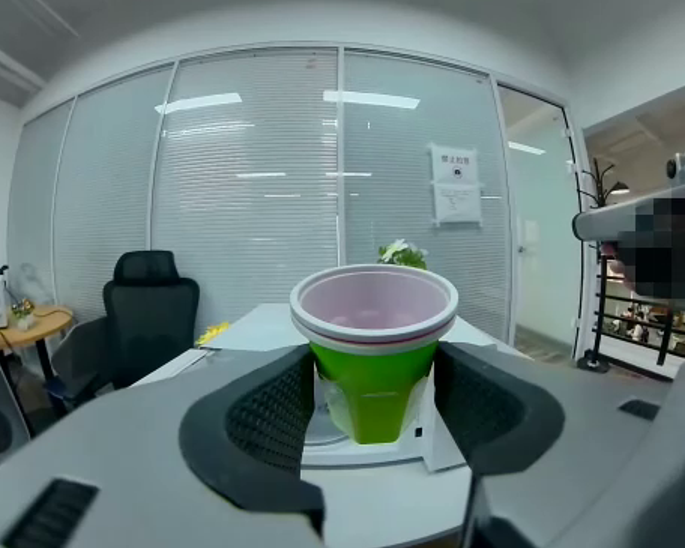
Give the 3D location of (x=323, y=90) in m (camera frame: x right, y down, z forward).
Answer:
(-0.144, -1.080, 1.094)

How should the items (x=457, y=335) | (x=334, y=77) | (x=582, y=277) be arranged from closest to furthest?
(x=457, y=335)
(x=334, y=77)
(x=582, y=277)

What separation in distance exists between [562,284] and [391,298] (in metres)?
2.328

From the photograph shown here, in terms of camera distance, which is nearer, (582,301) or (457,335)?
(457,335)

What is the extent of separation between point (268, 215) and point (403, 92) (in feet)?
3.733

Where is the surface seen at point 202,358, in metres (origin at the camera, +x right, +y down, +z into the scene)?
(-0.213, 0.132, 0.325)

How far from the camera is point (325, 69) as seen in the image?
42.13 inches

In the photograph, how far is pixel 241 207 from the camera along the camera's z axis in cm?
116.9

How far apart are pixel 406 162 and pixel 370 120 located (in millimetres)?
336

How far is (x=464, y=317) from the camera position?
135.3 cm

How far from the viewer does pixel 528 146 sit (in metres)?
1.277

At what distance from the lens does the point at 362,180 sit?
46.74 inches

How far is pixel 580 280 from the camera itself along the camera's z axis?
1470 millimetres

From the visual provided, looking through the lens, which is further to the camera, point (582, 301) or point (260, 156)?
point (582, 301)

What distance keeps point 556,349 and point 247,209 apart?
9.046 feet

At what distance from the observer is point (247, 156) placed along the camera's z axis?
112.9 cm

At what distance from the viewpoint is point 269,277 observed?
1231 mm

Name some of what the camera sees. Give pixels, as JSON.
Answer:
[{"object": "black office chair", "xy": [147, 304]}, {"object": "cup", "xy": [374, 358]}]
